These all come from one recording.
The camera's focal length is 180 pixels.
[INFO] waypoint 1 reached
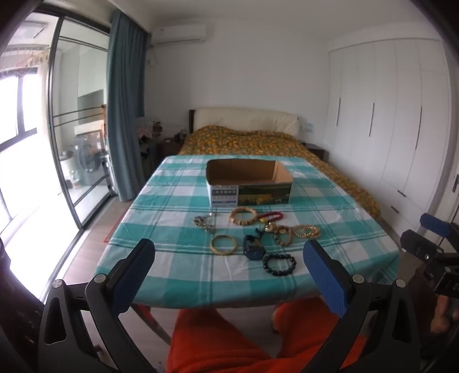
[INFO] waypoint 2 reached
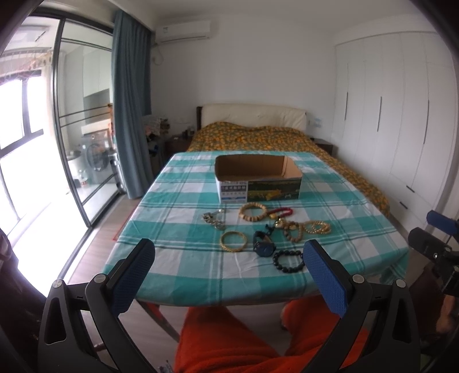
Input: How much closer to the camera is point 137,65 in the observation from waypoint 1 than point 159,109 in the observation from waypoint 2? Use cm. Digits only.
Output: 68
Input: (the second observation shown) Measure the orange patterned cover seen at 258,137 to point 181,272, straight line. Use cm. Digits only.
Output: 226
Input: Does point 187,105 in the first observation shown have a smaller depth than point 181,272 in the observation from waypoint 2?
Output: no
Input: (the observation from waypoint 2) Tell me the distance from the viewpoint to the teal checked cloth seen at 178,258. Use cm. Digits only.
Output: 37
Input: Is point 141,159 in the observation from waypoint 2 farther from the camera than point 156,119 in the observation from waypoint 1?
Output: no
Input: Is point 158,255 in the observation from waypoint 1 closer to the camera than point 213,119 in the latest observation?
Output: yes
